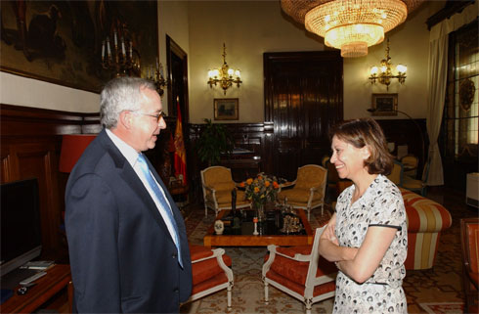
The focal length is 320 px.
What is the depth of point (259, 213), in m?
4.79
